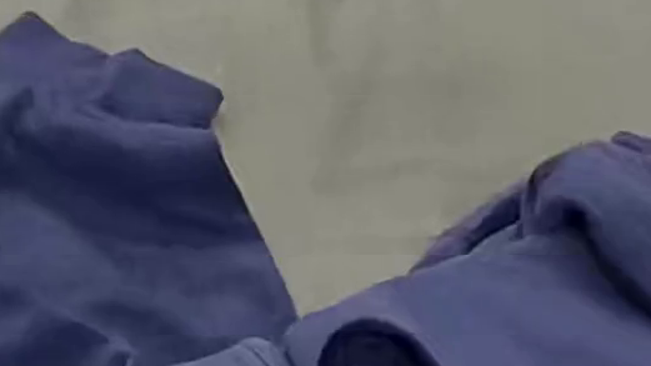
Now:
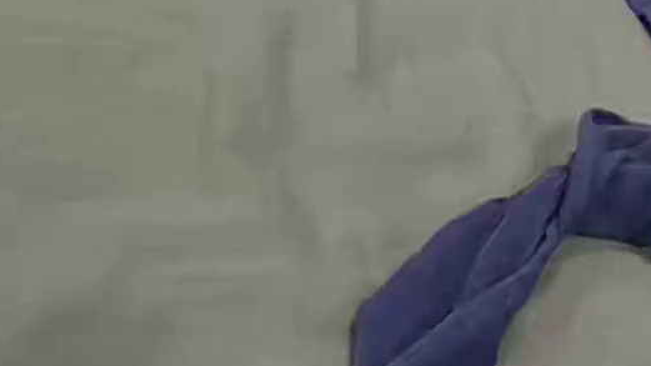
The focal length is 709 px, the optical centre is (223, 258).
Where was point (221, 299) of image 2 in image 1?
out of view
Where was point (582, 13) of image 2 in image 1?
out of view
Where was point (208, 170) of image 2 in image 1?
out of view
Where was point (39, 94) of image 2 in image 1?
out of view
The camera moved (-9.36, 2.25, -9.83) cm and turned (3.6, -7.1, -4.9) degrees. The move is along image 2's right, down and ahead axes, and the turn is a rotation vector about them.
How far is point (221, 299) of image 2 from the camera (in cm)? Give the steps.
Same point in image 1: out of view, so can't triangulate
Estimated depth ≈ 25.4 cm
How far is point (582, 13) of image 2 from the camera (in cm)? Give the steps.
Same point in image 1: out of view, so can't triangulate
Estimated depth ≈ 48.8 cm
